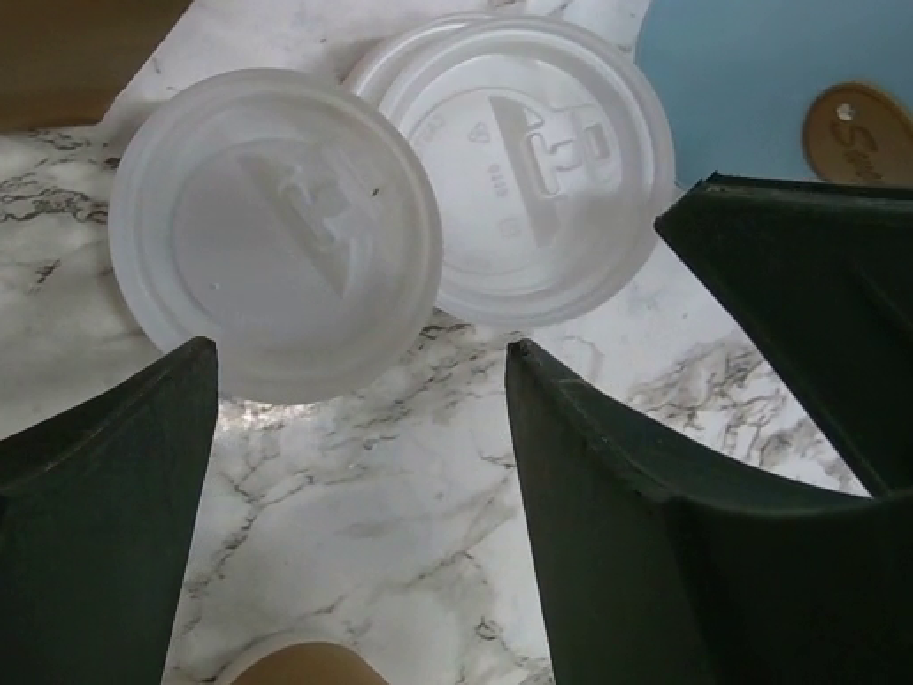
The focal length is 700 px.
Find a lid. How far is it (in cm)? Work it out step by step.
Position in the image: (276, 225)
Opposite edges: (110, 236), (439, 236)
Size in the image = 439 - 110 = 329 px
Actual size ≈ 9.1 cm
Distance = focal length × actual size / size in the image = 700 × 9.1 / 329 = 19.4 cm
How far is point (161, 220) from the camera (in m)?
0.190
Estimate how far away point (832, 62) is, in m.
0.223
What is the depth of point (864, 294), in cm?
13.3
